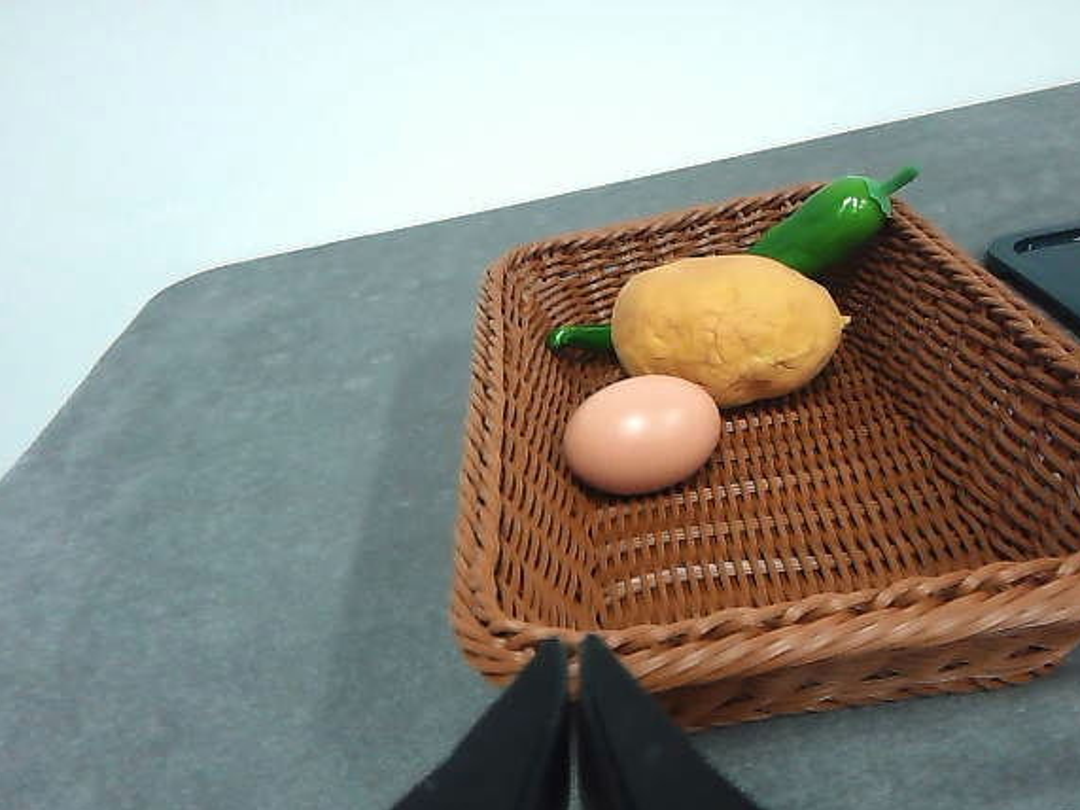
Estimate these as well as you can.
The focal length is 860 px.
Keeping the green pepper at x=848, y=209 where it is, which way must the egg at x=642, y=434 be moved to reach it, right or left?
right
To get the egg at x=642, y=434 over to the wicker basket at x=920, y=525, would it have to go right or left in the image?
right
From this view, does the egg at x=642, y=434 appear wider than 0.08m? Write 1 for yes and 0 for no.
0
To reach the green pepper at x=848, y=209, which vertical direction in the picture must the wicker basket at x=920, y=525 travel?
up
